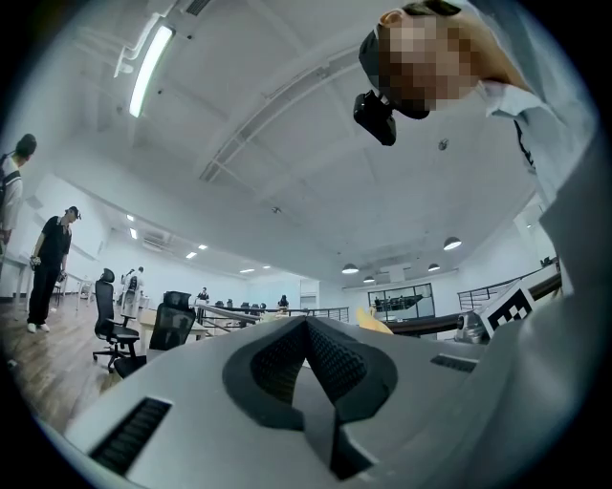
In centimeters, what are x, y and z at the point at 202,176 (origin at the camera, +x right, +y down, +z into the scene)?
(-211.9, -140.9, 238.7)

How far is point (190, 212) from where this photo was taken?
231.7 centimetres

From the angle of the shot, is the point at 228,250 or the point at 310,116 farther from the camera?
the point at 228,250

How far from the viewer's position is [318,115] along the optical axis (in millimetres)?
1702

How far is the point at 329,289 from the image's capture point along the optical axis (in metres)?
5.887

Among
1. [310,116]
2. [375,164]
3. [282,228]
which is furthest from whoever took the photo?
[282,228]

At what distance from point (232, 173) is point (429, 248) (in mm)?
7699

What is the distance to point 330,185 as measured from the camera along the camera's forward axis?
10.170ft

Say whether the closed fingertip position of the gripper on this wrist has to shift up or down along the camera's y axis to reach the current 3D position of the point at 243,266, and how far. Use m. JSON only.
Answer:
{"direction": "down", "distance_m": 0.874}

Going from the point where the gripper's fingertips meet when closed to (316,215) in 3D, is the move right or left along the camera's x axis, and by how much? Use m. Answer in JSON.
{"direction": "right", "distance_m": 0.294}

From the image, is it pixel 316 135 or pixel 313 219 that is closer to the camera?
pixel 316 135

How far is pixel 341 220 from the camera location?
4290 millimetres

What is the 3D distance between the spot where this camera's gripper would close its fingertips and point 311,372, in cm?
85.8

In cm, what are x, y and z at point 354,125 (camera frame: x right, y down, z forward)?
(75.3, -190.0, 183.0)

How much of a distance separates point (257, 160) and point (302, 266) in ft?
11.269

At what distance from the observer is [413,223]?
409.0 cm

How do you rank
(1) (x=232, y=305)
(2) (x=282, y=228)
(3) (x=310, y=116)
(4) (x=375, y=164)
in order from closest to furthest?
(3) (x=310, y=116), (4) (x=375, y=164), (2) (x=282, y=228), (1) (x=232, y=305)

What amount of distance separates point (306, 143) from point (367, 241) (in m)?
4.177

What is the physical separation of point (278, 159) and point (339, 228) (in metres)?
2.997

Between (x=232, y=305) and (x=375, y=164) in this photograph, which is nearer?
(x=375, y=164)

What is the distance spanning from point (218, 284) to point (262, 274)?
2.099 m

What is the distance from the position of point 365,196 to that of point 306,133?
209.1 cm

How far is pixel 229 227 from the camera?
2.980 meters

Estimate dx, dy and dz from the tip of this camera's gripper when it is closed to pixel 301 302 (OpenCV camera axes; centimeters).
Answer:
(-20.6, 223.0, 541.3)

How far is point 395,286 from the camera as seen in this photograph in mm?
5631

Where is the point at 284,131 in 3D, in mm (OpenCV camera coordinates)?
(-355, -1832, 1941)

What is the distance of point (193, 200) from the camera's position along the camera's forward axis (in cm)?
236.1
